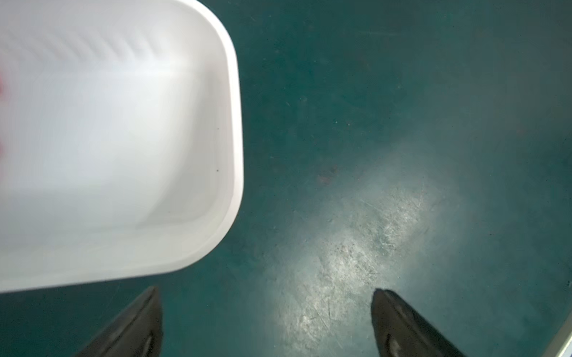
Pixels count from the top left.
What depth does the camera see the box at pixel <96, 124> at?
184 mm.
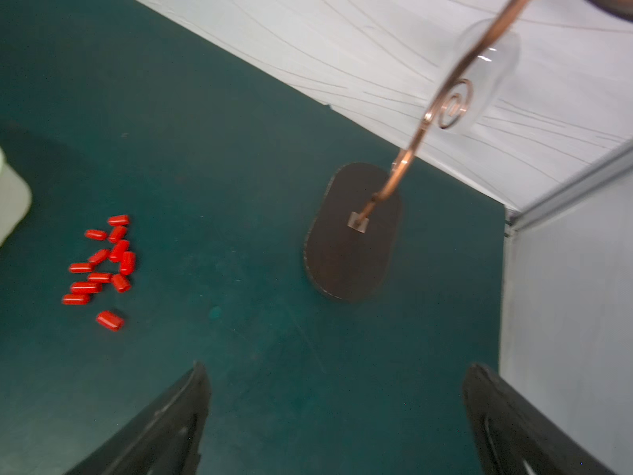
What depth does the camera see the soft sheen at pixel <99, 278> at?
324 mm.
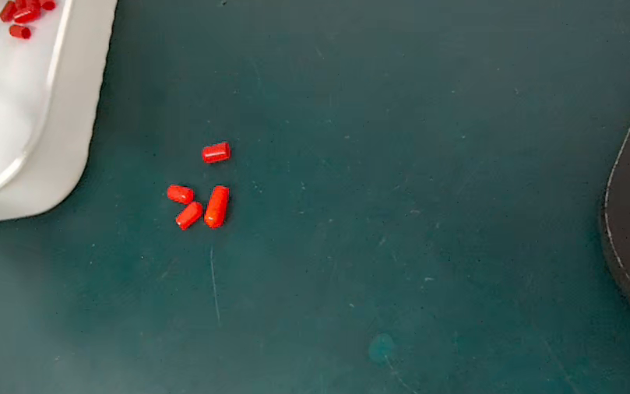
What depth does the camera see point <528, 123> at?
328 mm.
